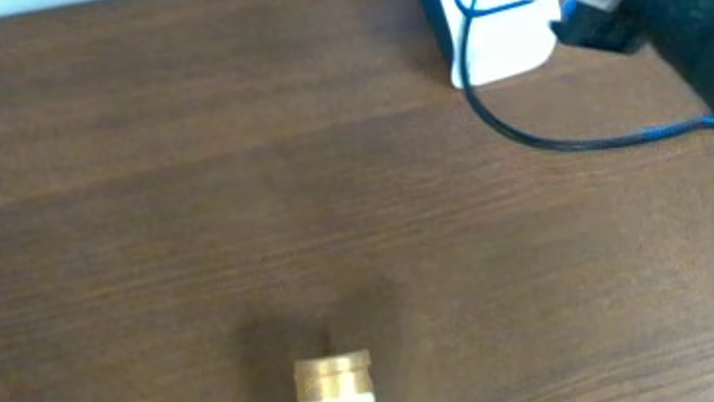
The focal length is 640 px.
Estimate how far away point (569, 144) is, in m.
0.52
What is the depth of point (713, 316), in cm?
49.7
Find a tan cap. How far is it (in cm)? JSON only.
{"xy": [335, 379], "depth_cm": 38.8}
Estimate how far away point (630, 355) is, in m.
0.48
